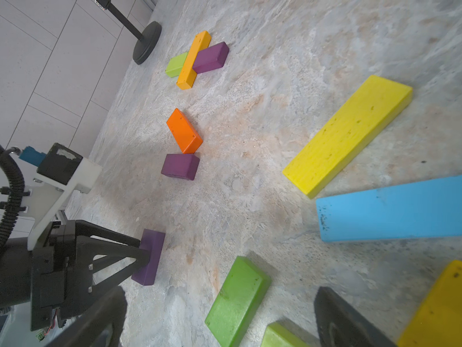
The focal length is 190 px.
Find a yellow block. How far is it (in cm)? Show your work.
Location: (381, 98)
Opposite edges: (333, 116), (364, 147)
Size in the image = sqrt((364 - 333)**2 + (147 - 116)**2) = 44 px
Physical size ~ 3.1 cm
Depth = focal length * physical size / size in the image = 190 * 3.1 / 44 = 13.4 cm
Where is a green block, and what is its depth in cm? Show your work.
Location: (247, 282)
Opposite edges: (218, 294), (255, 312)
Size in the image = sqrt((255 - 218)**2 + (312 - 294)**2) = 41 px
Physical size ~ 3.3 cm
Depth = focal length * physical size / size in the image = 190 * 3.3 / 41 = 15.3 cm
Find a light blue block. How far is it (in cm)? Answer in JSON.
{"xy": [376, 219], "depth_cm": 11.7}
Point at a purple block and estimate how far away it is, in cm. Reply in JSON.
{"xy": [210, 58], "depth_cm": 29.2}
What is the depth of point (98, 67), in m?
0.645
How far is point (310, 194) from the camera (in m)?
0.149
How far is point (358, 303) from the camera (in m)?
0.120
